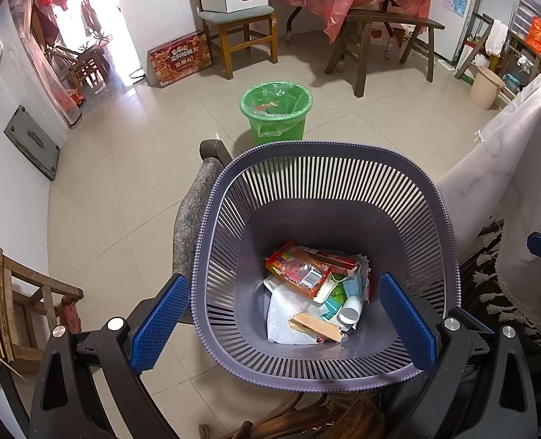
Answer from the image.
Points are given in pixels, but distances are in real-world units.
Between the spot at pixel 470,127 and the spot at pixel 399,99, the distance is 53.9 cm.
The spot at pixel 470,127 lies at roughly 100.3 cm from the camera.
Looking at the spot at pixel 435,130 and the spot at pixel 126,57, the camera sits closer to the spot at pixel 435,130.
The estimated depth of the spot at pixel 152,54 from the camera is 111.4 cm.
From the lens, the spot at pixel 397,101 is about 110.6 cm away.
